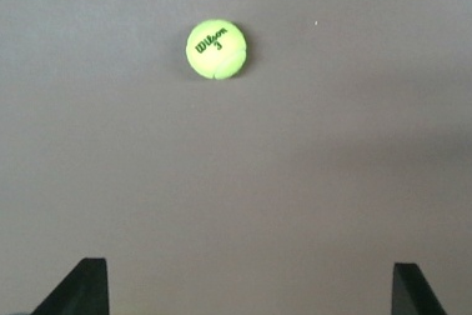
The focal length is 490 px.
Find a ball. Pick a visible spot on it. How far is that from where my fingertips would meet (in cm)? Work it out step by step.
Where the fingertips would meet: at (250, 289), depth ≈ 16.4 cm
Ball: at (217, 44), depth ≈ 53.1 cm
Ahead = object depth − fingertip depth = 53.1 − 16.4 = 36.7 cm
Right of the fingertips ≈ -5.9 cm
Down from the fingertips ≈ -13.0 cm
Distance = √(ahead² + right² + down²) = √(36.7² + (-5.9)² + (-13.0)²) = 39.4 cm
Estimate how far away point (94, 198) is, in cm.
61.6
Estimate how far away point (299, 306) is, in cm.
63.8
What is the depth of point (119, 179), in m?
0.613
